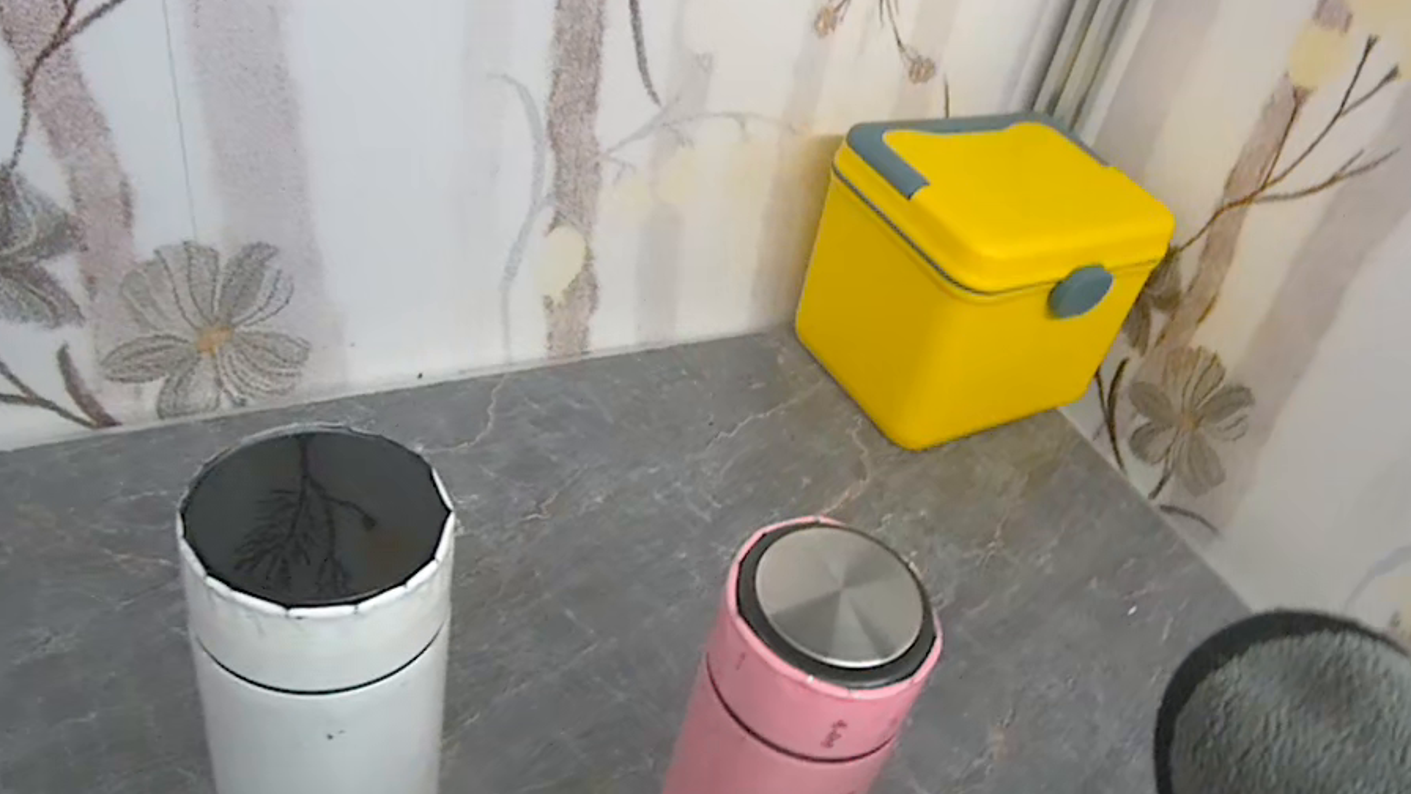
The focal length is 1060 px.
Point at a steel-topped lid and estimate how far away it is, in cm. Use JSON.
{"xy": [827, 588], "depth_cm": 29.8}
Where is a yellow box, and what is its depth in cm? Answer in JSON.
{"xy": [985, 246], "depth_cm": 63.9}
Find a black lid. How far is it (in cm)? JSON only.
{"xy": [314, 515], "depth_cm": 26.3}
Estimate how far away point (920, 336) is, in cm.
68.3
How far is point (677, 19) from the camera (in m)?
0.632
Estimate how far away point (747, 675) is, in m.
0.285
